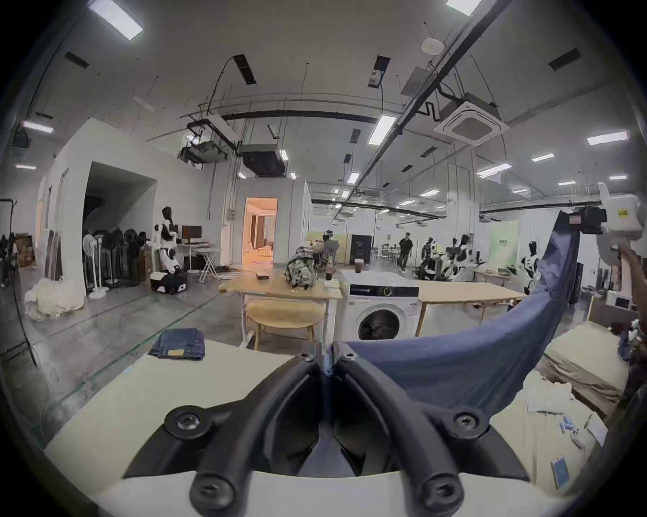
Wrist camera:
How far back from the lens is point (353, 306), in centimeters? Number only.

138.0

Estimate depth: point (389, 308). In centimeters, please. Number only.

139.2

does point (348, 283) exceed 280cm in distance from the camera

no

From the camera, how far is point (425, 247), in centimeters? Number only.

633.9

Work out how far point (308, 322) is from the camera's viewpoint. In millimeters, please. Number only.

1586

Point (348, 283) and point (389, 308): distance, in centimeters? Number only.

38.5

